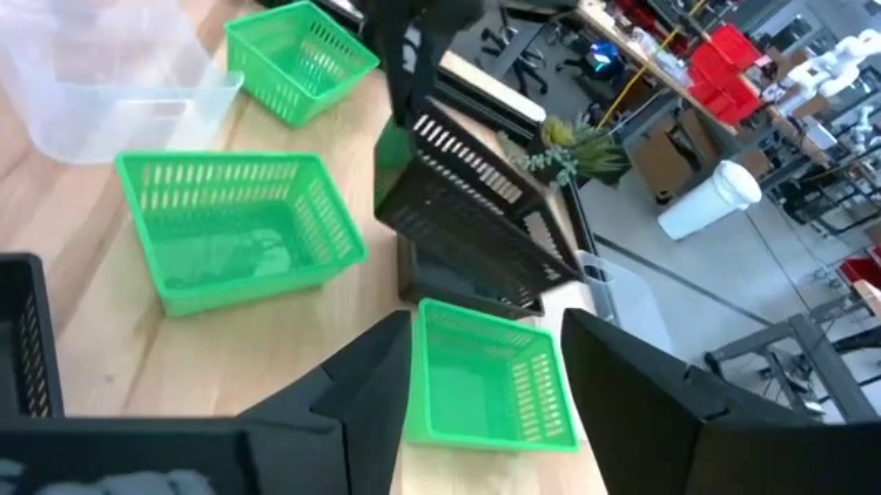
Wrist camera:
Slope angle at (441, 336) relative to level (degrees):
79
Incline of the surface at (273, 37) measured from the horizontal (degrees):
78
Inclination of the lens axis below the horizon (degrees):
39
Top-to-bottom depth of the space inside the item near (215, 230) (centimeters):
5.6
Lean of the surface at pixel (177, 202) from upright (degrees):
13
